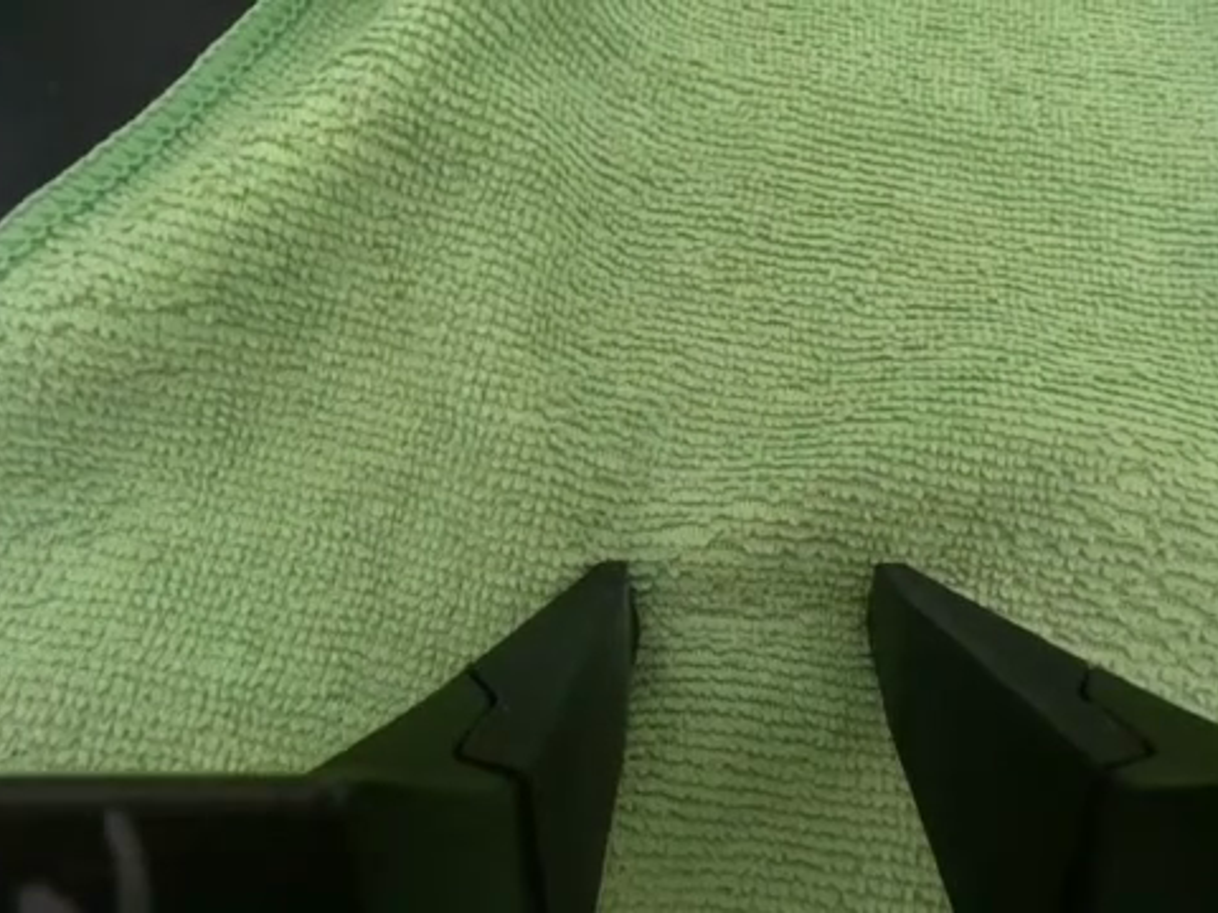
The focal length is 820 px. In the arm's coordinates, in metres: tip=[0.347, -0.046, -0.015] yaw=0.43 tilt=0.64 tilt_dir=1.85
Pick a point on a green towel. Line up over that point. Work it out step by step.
Green towel: pixel (759, 295)
Spot straight below the gripper: (754, 607)
Error right in the picture: about 0.002 m
Error up in the picture: about 0.047 m
Picture right, in the arm's axes = (cos(yaw), sin(yaw)) = (cos(0.43), sin(0.43)) = (0.909, 0.417)
Picture up, in the arm's axes = (-sin(yaw), cos(yaw)) = (-0.417, 0.909)
Move = error right * picture right + error up * picture up = 0.002 * (0.909, 0.417) + 0.047 * (-0.417, 0.909) = (-0.018, 0.044) m
Target = tip + move = (0.347, -0.046) + (-0.018, 0.044) = (0.329, -0.002) m
Distance to move = sqrt((-0.018)^2 + 0.044^2) = 0.048 m
Lined up already (within 0.02 m)? 0.048 >= 0.02, so no
